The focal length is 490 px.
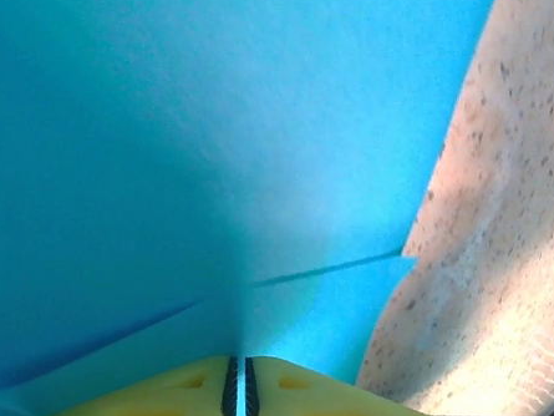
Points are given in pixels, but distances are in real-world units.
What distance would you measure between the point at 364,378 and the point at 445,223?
49 mm

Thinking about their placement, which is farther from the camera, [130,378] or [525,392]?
[525,392]

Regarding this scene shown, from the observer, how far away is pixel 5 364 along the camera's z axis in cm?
5.9

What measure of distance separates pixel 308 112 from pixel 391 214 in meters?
0.042

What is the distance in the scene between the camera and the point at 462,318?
0.580 ft

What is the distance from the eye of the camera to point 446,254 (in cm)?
14.4

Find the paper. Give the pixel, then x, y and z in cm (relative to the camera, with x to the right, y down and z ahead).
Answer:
(147,126), at (-1.6, -1.0, 6.0)

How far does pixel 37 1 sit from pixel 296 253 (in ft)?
0.199

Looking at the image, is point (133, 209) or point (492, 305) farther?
point (492, 305)

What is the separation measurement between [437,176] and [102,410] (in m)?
0.091

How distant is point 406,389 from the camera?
16.8cm

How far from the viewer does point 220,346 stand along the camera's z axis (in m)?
0.087

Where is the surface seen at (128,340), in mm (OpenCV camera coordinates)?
(-22, 20, 71)

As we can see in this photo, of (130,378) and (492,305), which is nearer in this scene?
(130,378)

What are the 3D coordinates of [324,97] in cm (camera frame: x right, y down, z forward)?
(0.8, -1.8, 8.1)

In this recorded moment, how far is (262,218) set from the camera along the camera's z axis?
0.081 metres

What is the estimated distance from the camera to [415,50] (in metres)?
0.093

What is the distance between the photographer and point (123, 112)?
57 mm
